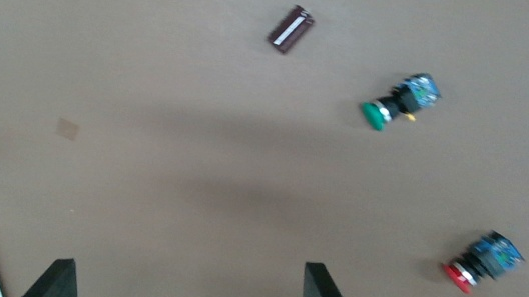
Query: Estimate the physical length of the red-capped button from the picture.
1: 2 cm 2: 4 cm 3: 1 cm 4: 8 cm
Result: 4
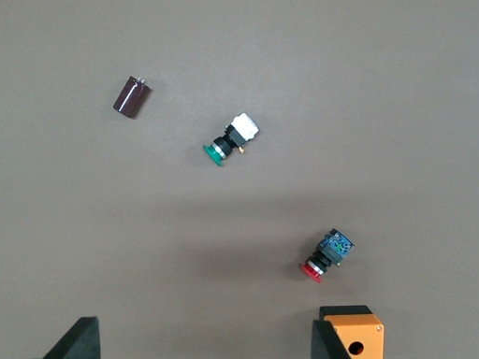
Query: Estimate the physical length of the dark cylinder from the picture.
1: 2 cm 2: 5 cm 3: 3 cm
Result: 2
